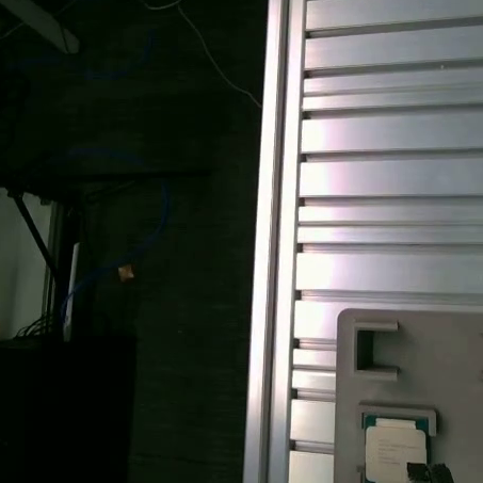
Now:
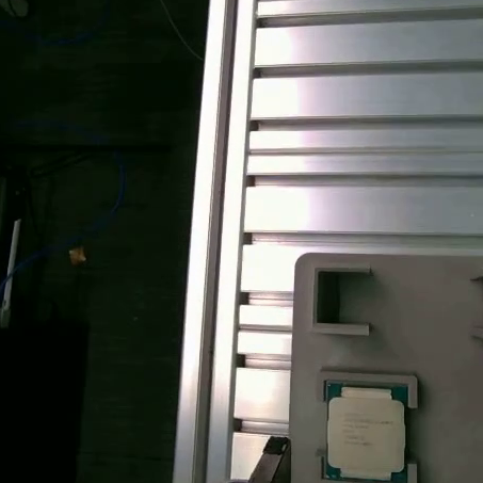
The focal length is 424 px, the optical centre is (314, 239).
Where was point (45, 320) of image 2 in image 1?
[97, 332]
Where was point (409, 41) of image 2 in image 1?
[430, 131]
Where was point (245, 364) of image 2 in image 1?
[298, 396]
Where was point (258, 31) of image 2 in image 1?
[304, 122]
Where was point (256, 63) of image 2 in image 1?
[302, 150]
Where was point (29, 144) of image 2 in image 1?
[82, 170]
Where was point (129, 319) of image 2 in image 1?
[173, 332]
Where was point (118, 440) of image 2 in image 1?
[164, 445]
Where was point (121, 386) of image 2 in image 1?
[166, 394]
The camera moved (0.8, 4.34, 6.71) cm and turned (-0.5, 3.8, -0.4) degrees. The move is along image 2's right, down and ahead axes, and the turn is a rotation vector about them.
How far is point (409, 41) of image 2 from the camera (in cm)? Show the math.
In image 1: (430, 131)
Lens distortion: small
Without the rotation = (430, 131) rotated by (0.5, -3.8, 0.4) degrees = (401, 129)
Shift in y = 129 - 41 = 88 px
Pixels from centre = 129 - 239 = -110 px
Depth = (focal length * move down - pixels from centre * move ahead) / shift = (424 * 4.34 - (-110) * 6.71) / 88 = (1840.16 - (-738.1)) / 88 = 2578.26 / 88 = 29.3 cm
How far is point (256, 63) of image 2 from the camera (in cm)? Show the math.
In image 1: (302, 150)
Lens distortion: small
Without the rotation = (302, 150) rotated by (0.5, -3.8, 0.4) degrees = (274, 146)
Shift in y = 146 - 63 = 83 px
Pixels from centre = 146 - 239 = -93 px
Depth = (focal length * move down - pixels from centre * move ahead) / shift = (424 * 4.34 - (-93) * 6.71) / 83 = (1840.16 - (-624.03)) / 83 = 2464.19 / 83 = 29.7 cm
